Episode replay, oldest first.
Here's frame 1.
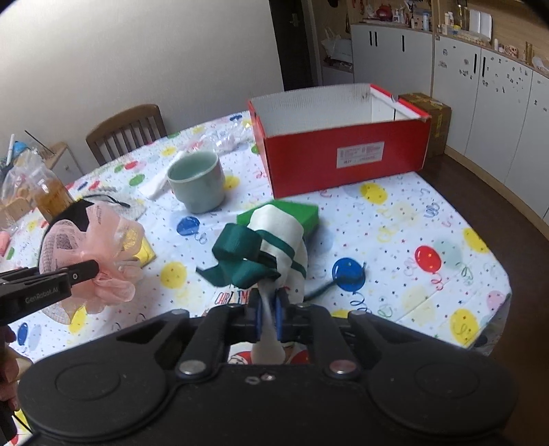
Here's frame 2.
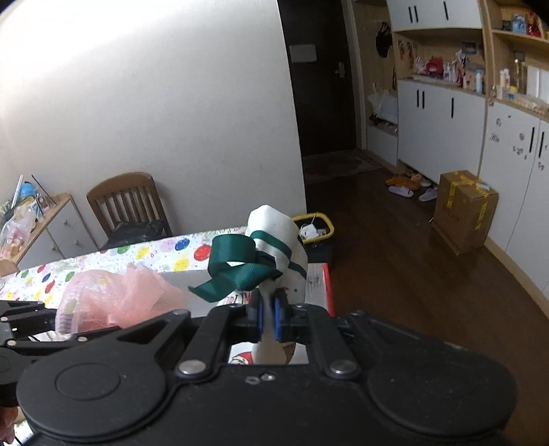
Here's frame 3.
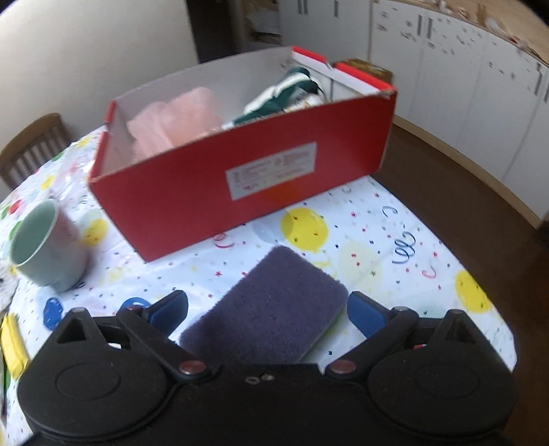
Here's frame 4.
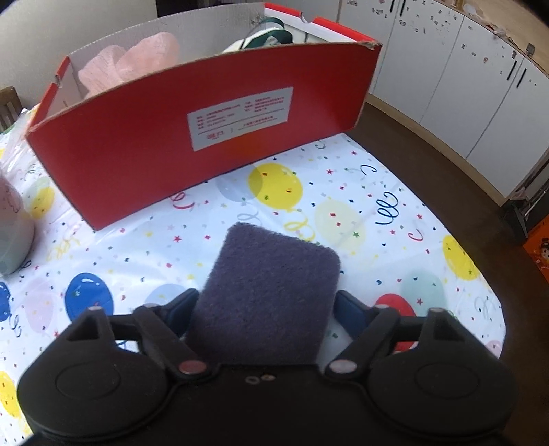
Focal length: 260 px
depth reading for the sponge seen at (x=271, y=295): 121 millimeters.
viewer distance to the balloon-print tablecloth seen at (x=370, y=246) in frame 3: 217 millimeters.
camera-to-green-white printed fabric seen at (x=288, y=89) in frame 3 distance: 255 millimeters.
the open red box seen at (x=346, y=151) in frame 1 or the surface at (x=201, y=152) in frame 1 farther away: The surface at (x=201, y=152) in frame 1.
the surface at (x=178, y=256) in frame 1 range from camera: 343 millimeters.
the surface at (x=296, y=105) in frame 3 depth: 266 millimeters.
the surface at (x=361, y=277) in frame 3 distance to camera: 201 millimeters.
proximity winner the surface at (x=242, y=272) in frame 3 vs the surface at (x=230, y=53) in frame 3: The surface at (x=242, y=272) in frame 3.
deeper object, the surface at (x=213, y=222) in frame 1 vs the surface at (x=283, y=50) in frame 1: The surface at (x=283, y=50) in frame 1.
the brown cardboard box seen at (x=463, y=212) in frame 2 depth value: 1186 millimeters.
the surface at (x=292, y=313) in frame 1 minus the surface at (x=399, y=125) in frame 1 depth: -217 millimeters.
